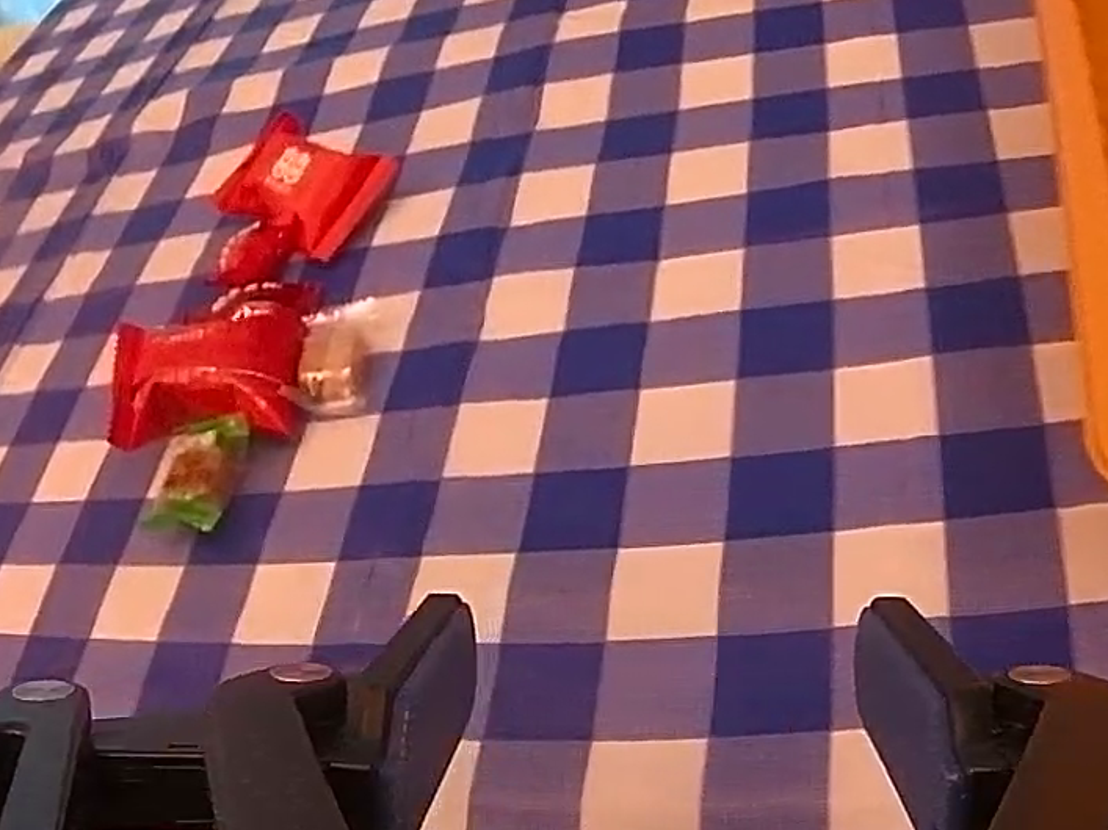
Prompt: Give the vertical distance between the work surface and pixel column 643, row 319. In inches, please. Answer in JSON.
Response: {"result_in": 0.0}

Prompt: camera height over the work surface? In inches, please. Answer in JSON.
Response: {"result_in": 9.6}

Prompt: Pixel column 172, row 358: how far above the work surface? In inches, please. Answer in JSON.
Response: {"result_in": 1.1}

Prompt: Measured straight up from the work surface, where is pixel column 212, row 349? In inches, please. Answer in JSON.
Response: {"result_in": 1.0}

